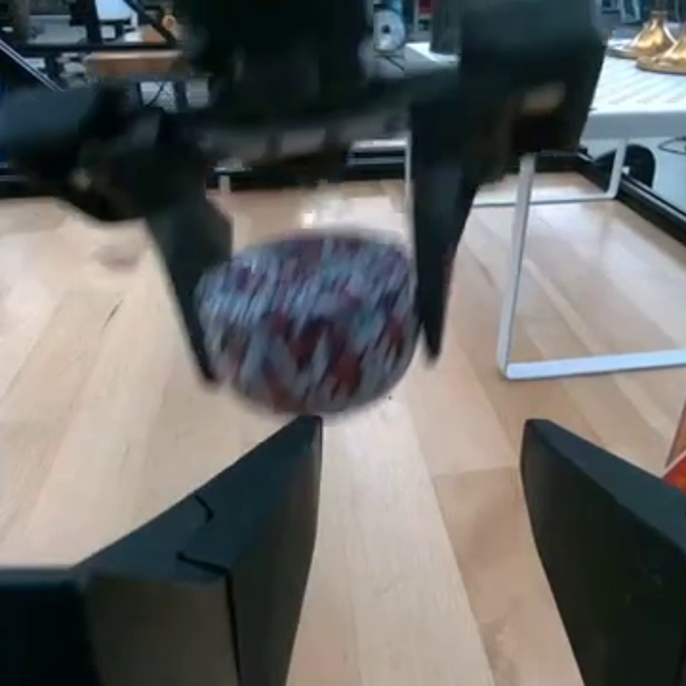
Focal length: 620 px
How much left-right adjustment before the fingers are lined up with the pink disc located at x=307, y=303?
2.7 cm left
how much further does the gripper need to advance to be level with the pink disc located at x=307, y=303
5.9 cm
